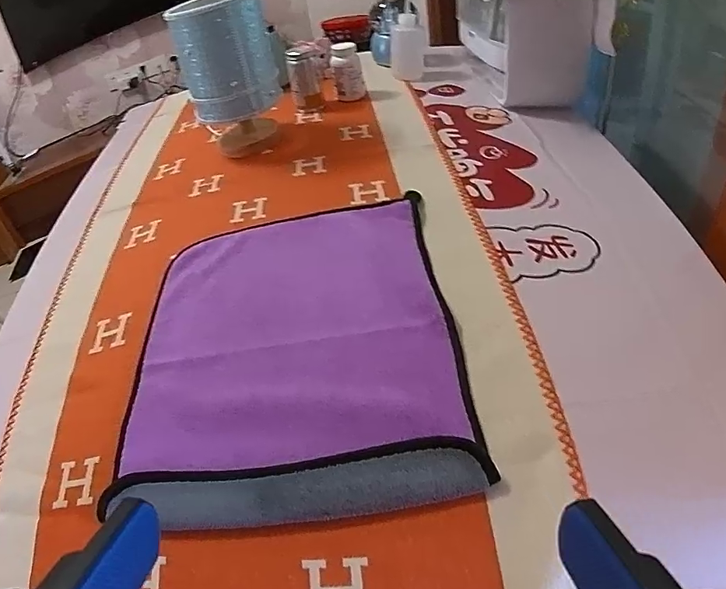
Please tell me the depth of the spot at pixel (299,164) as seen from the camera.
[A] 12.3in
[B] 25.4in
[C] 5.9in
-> [B] 25.4in
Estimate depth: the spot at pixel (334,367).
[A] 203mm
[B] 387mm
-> [B] 387mm
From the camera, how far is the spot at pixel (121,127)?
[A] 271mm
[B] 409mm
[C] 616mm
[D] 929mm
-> [D] 929mm
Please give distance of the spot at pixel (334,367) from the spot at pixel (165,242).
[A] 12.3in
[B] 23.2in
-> [A] 12.3in
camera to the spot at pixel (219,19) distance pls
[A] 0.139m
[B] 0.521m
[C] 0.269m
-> [B] 0.521m
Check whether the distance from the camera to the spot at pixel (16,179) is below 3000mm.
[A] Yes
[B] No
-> [A] Yes
